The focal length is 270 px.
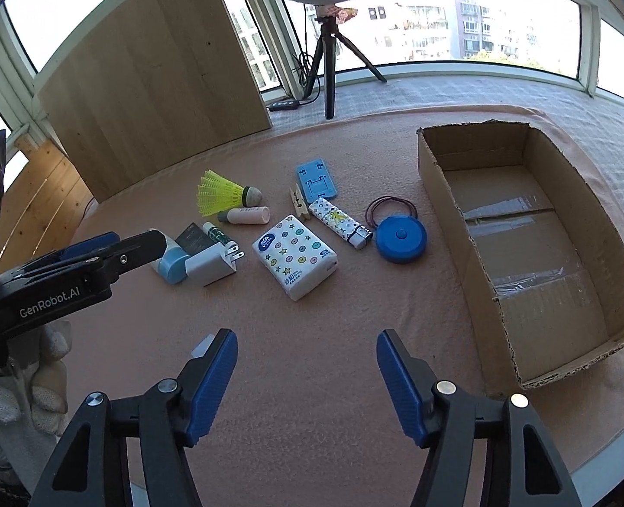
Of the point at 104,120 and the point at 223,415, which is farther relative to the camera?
the point at 104,120

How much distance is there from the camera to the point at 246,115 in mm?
448

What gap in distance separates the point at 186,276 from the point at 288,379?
0.611 ft

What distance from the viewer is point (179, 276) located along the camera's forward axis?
0.30 meters

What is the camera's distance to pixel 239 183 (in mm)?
384

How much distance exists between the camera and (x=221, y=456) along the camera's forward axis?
17.8 cm

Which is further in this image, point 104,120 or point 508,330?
point 104,120

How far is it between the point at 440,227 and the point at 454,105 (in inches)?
11.07

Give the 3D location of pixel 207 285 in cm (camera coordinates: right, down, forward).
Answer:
(-11.9, 3.5, 28.8)

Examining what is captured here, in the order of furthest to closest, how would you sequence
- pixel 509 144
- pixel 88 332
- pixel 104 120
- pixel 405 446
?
pixel 104 120 > pixel 88 332 > pixel 509 144 > pixel 405 446

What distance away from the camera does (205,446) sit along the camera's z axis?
0.18 metres

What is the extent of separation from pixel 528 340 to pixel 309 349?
0.19m

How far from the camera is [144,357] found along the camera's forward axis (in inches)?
10.12

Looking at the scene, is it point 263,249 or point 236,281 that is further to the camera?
point 236,281

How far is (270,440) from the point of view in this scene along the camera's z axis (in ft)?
0.59

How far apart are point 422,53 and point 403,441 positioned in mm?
706

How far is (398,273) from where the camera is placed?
0.774 ft

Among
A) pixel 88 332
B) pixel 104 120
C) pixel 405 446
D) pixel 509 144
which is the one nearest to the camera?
pixel 405 446

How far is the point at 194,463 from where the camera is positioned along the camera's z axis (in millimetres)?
176

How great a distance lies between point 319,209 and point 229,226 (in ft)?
0.40

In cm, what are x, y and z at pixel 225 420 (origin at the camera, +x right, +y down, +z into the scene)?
(-7.7, 15.0, 19.8)

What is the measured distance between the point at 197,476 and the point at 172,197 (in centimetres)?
43.0

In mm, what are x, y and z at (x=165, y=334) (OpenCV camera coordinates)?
(-170, 92, 268)
